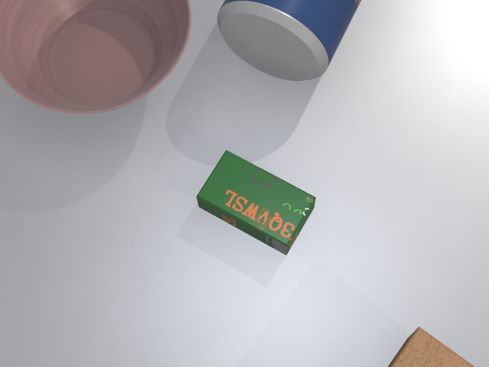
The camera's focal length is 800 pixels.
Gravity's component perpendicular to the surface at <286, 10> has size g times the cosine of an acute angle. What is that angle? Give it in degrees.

11

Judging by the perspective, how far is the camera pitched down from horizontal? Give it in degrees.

69

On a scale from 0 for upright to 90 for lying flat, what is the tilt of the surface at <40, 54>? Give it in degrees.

34

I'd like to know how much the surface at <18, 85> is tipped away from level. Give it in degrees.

62

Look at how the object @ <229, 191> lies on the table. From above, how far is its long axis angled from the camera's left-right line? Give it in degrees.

30

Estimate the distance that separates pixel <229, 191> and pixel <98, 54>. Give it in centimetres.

12.0

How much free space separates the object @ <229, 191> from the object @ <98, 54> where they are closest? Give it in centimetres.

4.9

